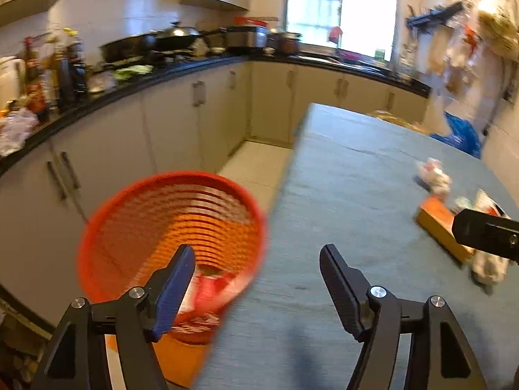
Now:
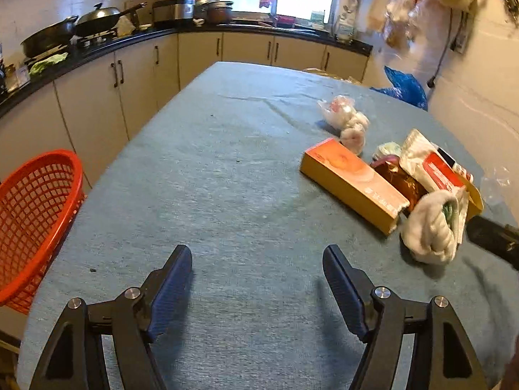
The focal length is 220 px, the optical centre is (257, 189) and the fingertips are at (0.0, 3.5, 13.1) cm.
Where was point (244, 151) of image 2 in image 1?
[376, 200]
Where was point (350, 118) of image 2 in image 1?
[438, 178]
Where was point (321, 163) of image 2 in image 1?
[431, 216]
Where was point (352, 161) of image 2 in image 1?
[446, 215]
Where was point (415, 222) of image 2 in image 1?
[480, 256]
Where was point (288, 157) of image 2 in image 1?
[404, 208]
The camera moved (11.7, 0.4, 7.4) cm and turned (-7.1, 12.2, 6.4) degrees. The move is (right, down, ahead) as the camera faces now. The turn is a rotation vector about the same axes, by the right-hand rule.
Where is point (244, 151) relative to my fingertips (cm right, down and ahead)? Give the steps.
In image 1: (376, 200)
Lens distortion: too large to triangulate
Depth ≈ 22.4 cm
Right of the camera = (x - centre x) × depth / focal length = (244 - 257) × 22.4 / 220 = -1.3 cm
Down from the camera = (y - centre y) × depth / focal length = (151 - 189) × 22.4 / 220 = -3.9 cm
Offset = (right, down, depth) - fingertips = (-1.3, -3.9, 22.4) - (0.0, 3.5, 13.1) = (-1.3, -7.4, 9.3) cm
If I closed now, would that point be between the fingertips? no
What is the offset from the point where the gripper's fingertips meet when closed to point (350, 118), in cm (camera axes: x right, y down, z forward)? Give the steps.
In image 1: (438, 178)
Lens distortion: too large to triangulate
Depth ≈ 25.7 cm
Right of the camera ≈ 12.0 cm
Down from the camera ≈ -9.2 cm
Offset = (right, down, depth) - fingertips = (12.0, -9.2, 25.7) - (0.0, 3.5, 13.1) = (12.0, -12.7, 12.6) cm
If I closed now, would that point be between the fingertips? no
